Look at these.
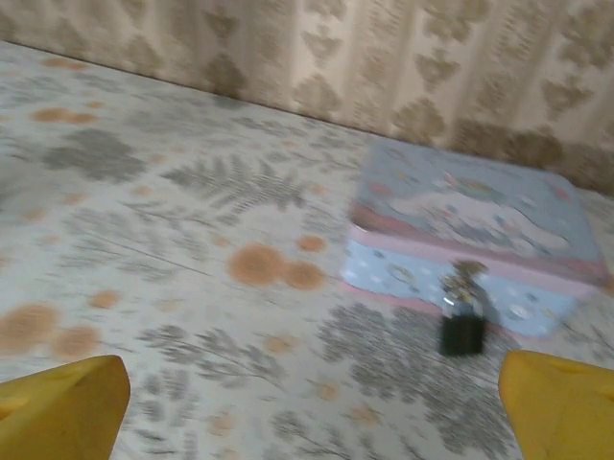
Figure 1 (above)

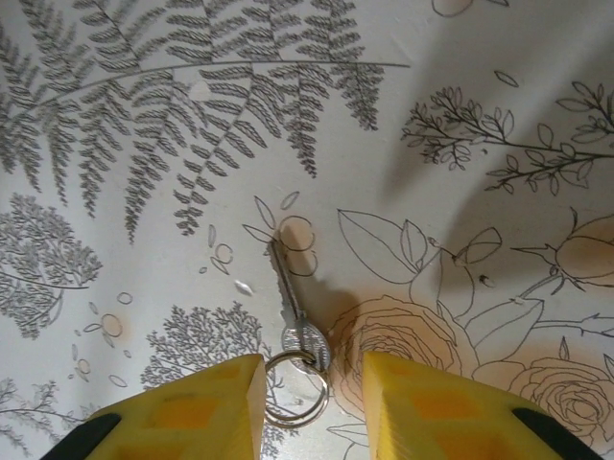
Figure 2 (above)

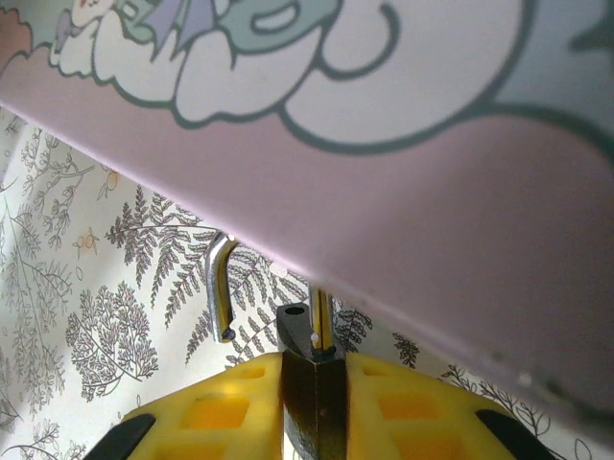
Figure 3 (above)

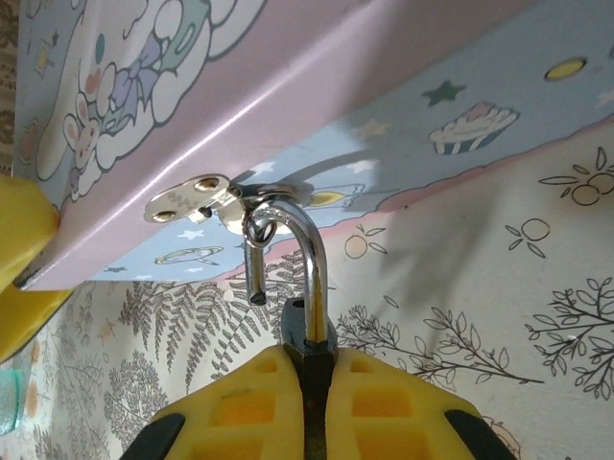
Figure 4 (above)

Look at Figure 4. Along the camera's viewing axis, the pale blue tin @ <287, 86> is 0.049 m out.
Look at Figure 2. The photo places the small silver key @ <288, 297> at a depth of 0.108 m.
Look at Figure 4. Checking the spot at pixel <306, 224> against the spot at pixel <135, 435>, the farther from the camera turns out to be the spot at pixel <135, 435>.
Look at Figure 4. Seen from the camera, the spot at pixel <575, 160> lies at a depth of 0.087 m.
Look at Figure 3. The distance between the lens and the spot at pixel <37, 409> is 0.195 m.
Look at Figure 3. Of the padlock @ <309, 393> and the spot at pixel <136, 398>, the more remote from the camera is the spot at pixel <136, 398>.
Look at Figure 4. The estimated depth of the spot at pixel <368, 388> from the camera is 0.072 m.
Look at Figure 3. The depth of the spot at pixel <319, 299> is 0.080 m.
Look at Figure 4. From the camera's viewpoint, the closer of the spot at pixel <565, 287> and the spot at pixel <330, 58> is the spot at pixel <330, 58>.
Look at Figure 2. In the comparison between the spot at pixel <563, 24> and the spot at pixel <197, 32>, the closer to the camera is the spot at pixel <563, 24>.
